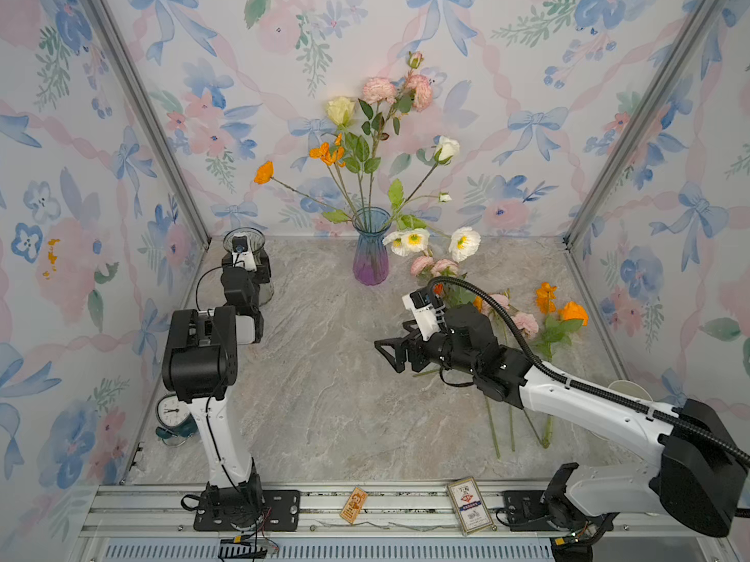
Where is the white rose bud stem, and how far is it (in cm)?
(446, 149), 83.1 cm
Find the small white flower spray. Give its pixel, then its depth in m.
(413, 234), 0.686 m
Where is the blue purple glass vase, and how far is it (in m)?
(371, 263), 1.088 m
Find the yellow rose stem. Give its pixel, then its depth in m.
(341, 112), 0.892 m
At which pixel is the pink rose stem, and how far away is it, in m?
(382, 105), 0.914 m
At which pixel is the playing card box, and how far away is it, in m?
(471, 509), 0.746 m
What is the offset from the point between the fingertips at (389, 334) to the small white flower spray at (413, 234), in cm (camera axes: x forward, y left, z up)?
-10.0, -3.7, 19.4
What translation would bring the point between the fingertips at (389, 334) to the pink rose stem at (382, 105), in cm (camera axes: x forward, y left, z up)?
12.8, 0.8, 52.8
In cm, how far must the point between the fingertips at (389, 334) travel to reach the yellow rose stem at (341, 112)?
52.5
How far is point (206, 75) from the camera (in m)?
0.88
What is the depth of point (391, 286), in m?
1.12
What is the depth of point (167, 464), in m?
0.81
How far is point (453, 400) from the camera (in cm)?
90.6
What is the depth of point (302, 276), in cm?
113.8
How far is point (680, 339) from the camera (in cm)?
83.7
